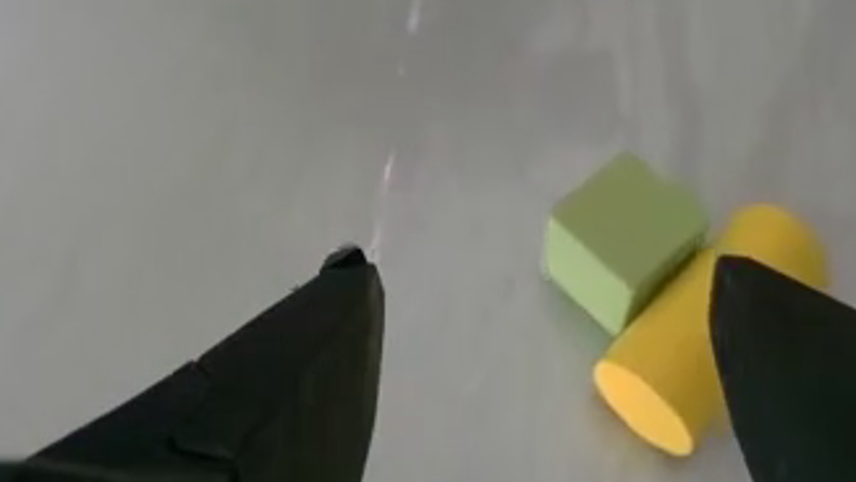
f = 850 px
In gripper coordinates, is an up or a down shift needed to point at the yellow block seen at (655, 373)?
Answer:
Shift down.
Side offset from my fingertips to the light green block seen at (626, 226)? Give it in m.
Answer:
Just about 0.028 m to the right.
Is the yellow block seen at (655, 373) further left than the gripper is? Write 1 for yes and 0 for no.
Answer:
0
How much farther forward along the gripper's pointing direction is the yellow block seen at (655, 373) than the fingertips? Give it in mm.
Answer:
About 67 mm along the axis.
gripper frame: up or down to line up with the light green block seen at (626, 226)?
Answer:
Move the gripper down.
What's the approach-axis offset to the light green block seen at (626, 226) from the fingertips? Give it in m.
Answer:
0.097 m along the approach axis.
